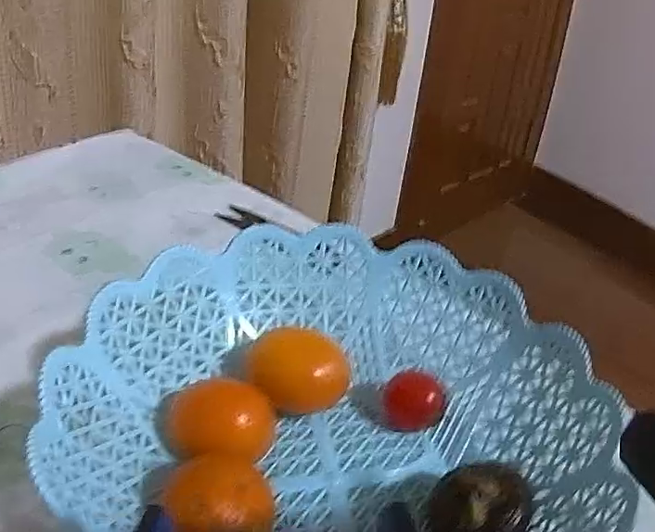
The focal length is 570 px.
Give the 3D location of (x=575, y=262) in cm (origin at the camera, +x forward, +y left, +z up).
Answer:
(201.1, -93.2, 4.3)

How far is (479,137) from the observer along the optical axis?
181.2 centimetres

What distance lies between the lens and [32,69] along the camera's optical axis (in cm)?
63.5

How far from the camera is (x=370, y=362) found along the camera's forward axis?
0.266 meters

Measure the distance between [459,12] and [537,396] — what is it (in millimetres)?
1402

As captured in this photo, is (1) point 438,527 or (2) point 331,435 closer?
(1) point 438,527

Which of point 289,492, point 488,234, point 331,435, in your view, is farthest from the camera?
point 488,234

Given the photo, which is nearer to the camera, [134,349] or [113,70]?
[134,349]

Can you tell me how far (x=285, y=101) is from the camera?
0.864m

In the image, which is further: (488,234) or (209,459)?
(488,234)

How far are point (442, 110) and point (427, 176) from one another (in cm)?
20.5

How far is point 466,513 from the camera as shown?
0.590 ft

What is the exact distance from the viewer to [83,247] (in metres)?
0.338

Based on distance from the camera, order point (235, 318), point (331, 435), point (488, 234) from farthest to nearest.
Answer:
1. point (488, 234)
2. point (235, 318)
3. point (331, 435)

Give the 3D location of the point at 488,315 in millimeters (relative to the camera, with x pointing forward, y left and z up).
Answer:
(256, -74, -21)

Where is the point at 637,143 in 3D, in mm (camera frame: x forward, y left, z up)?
(1964, -1204, 525)

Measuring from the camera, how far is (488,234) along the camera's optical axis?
207.1 cm

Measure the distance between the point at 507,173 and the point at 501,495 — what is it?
2.092 m

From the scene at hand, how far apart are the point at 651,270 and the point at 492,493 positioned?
2260 mm

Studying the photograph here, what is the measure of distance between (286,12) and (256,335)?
675 mm

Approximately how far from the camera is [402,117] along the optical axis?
4.629ft

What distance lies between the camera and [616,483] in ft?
0.564

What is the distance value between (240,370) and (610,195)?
224.0 centimetres
